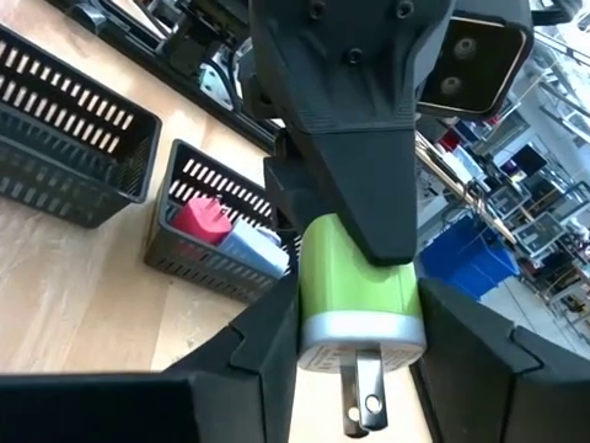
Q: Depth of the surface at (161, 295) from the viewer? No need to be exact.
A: Roughly 28 cm.
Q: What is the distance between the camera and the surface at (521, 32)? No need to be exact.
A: Roughly 15 cm.
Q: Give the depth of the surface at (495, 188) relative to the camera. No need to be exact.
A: Roughly 488 cm.
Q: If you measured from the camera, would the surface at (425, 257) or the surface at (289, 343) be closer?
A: The surface at (289, 343).
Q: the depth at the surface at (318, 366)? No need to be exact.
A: Roughly 10 cm.
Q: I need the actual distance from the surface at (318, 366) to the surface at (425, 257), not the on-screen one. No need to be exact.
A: Roughly 335 cm.
